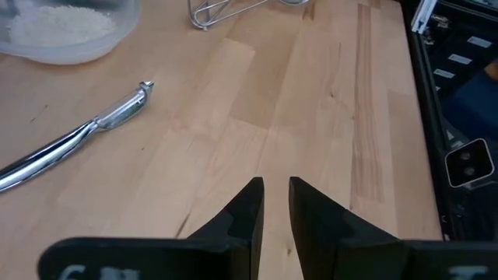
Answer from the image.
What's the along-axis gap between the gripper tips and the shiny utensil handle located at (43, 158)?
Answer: 89 mm
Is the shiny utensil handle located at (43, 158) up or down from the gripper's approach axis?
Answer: down
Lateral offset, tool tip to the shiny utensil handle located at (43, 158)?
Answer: left: 179 mm
